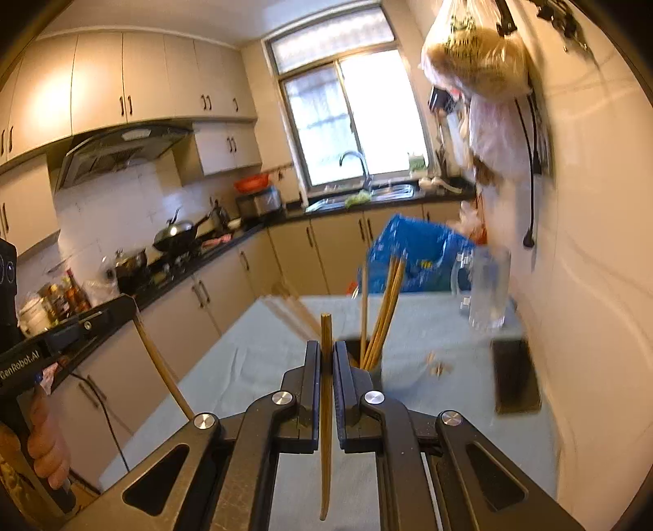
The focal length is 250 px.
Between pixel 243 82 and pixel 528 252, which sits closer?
pixel 528 252

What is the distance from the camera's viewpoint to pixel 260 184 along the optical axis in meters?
1.96

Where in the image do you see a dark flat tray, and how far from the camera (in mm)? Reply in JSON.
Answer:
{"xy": [515, 376], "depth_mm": 286}

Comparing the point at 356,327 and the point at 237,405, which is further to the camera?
the point at 356,327

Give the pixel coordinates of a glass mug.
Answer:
(486, 286)

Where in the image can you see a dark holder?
(374,372)

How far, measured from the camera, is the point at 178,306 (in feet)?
3.57

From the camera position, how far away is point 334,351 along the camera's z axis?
0.11m

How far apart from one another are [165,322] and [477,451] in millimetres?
1249

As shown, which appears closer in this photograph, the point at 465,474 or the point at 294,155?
the point at 465,474

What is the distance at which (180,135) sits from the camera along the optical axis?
3.708 ft

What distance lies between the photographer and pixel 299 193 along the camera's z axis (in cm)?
210.5

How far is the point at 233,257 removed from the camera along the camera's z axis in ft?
4.80

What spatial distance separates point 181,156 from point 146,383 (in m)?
1.55

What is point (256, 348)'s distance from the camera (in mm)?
543

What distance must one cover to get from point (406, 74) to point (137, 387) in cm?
264.7

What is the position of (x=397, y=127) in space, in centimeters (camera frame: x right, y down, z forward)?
(60.1, -123.4, 165.4)

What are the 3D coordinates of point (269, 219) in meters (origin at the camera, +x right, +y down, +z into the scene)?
(-0.388, -0.463, 1.784)

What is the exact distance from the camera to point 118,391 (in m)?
0.73

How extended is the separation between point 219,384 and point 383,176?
191.9cm
